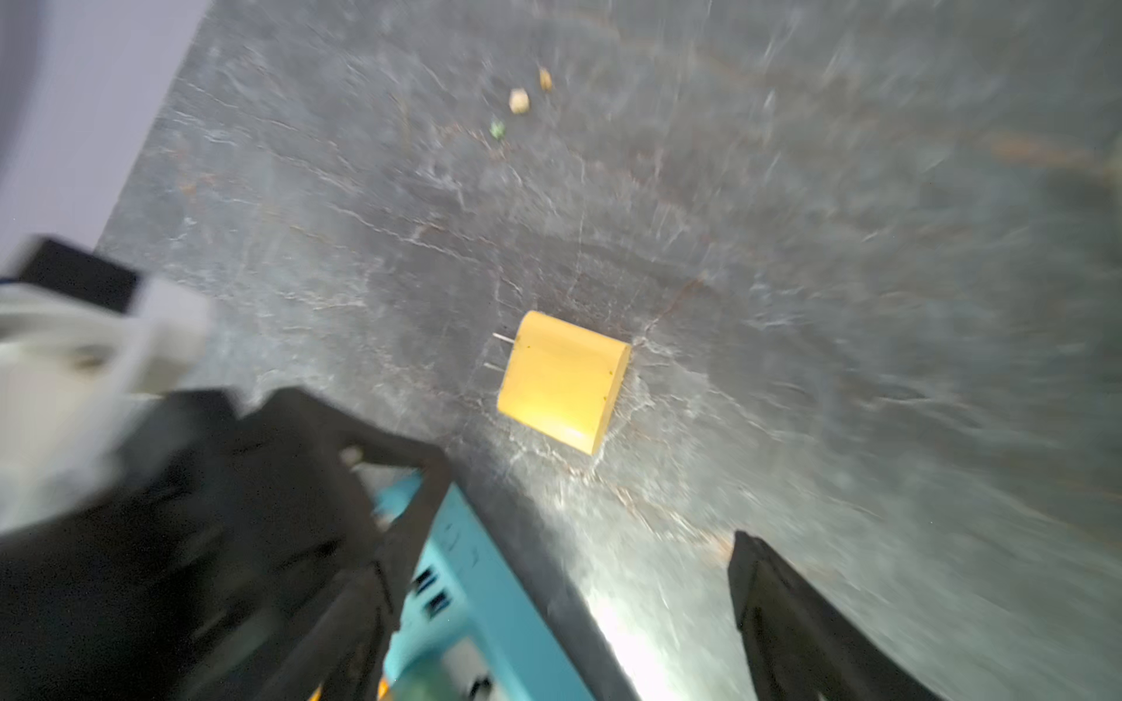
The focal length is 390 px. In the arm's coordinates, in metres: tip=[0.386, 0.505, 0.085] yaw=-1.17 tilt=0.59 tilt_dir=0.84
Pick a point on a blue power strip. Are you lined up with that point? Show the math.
Blue power strip: pixel (469, 600)
Where the gripper would land: (610, 487)
Gap right in the image ≈ -0.044 m
Gap up in the image ≈ -0.030 m
Image right, in the arm's axes = (cos(yaw), sin(yaw)) = (cos(-1.17), sin(-1.17)) = (0.390, -0.921)
Image up, in the arm's axes = (-sin(yaw), cos(yaw)) = (0.921, 0.390)
Move = gap right · image right + gap up · image up = -0.044 · (0.390, -0.921) + (-0.030) · (0.921, 0.390) = (-0.045, 0.029) m
New position = tip + move = (0.386, 0.505) + (-0.045, 0.029) = (0.341, 0.534) m
Distance to move = √((-0.045)² + 0.029²) = 0.054 m
Lined up (within 0.02 m)? 0.054 ≥ 0.02, so no
